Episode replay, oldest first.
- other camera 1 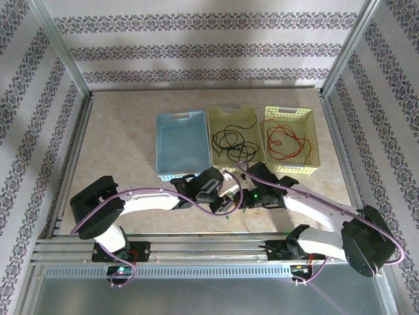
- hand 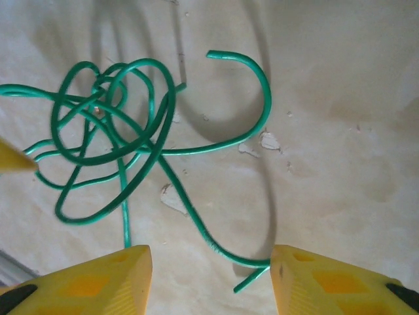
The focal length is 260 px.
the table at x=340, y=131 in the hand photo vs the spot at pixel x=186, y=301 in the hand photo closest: table at x=340, y=131 in the hand photo
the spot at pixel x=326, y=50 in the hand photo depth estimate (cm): 10
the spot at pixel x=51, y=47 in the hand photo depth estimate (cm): 15
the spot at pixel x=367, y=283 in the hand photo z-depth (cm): 6
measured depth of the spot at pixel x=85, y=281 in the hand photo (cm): 7
